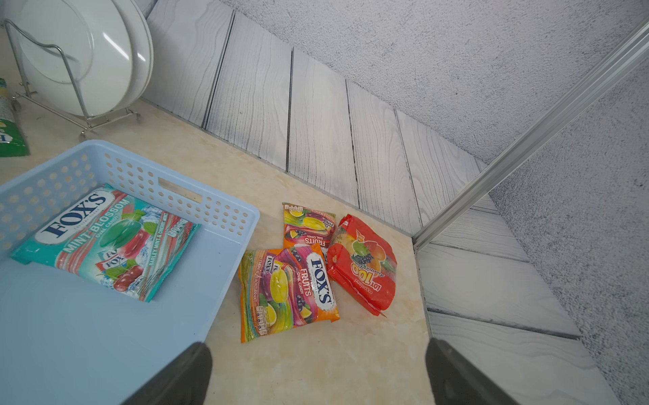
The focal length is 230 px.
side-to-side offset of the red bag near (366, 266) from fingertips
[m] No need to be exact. 0.08 m to the right.
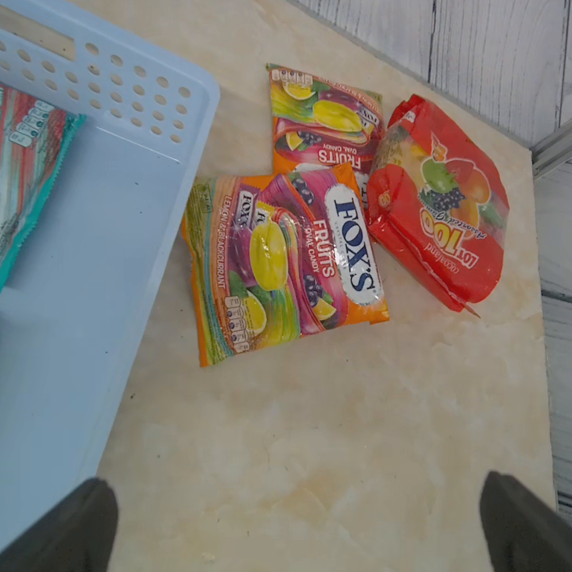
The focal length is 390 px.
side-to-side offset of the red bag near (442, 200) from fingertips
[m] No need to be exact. 0.12 m to the right.
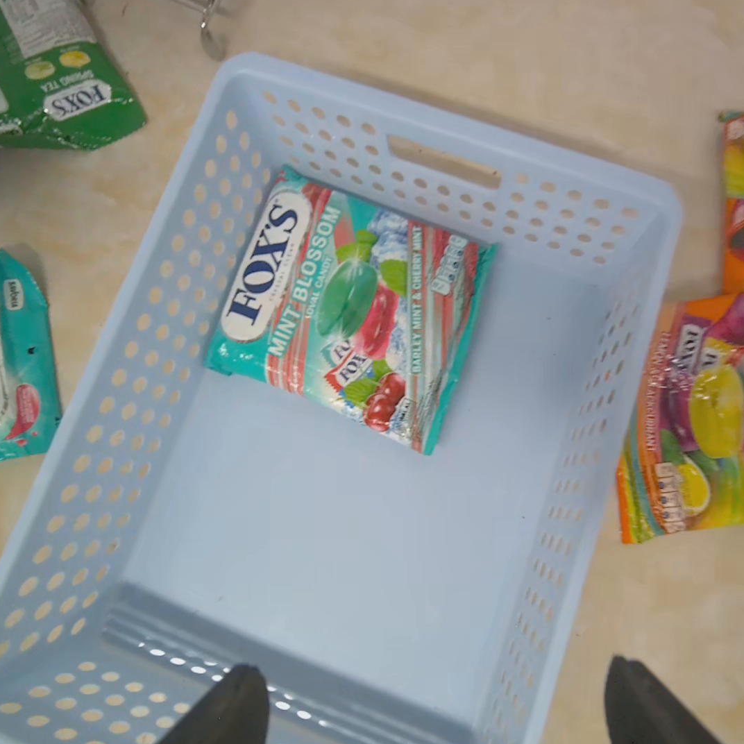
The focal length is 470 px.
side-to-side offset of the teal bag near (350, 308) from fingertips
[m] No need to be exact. 0.06 m to the left.
